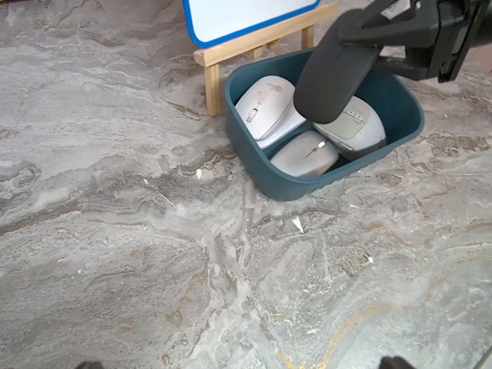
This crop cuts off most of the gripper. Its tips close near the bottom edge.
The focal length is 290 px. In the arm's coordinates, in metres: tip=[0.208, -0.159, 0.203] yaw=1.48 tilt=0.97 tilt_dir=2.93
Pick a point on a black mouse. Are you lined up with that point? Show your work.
Black mouse: pixel (329, 78)
Going straight down, the gripper lands at: (206, 368)
Error right in the picture ≈ 0.100 m
Error up in the picture ≈ 0.231 m
Picture right, in the arm's axes = (cos(yaw), sin(yaw)) = (cos(1.48), sin(1.48)) = (0.091, 0.996)
Picture up, in the arm's axes = (-sin(yaw), cos(yaw)) = (-0.996, 0.091)
Move = error right × picture right + error up × picture up = 0.100 × (0.091, 0.996) + 0.231 × (-0.996, 0.091) = (-0.221, 0.121) m
Target = tip + move = (0.208, -0.159) + (-0.221, 0.121) = (-0.013, -0.038) m
Length of the move = √((-0.221)² + 0.121²) = 0.252 m
Lined up (within 0.02 m)? 0.252 ≥ 0.02, so no
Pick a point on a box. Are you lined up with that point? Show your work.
Box: pixel (286, 190)
Going straight down, the gripper lands at: (206, 368)
Error right in the picture ≈ 0.077 m
Error up in the picture ≈ 0.159 m
Picture right, in the arm's axes = (cos(yaw), sin(yaw)) = (cos(1.48), sin(1.48)) = (0.091, 0.996)
Picture up, in the arm's axes = (-sin(yaw), cos(yaw)) = (-0.996, 0.091)
Move = error right × picture right + error up × picture up = 0.077 × (0.091, 0.996) + 0.159 × (-0.996, 0.091) = (-0.151, 0.091) m
Target = tip + move = (0.208, -0.159) + (-0.151, 0.091) = (0.057, -0.068) m
Length of the move = √((-0.151)² + 0.091²) = 0.176 m
Lined up (within 0.02 m)? 0.176 ≥ 0.02, so no
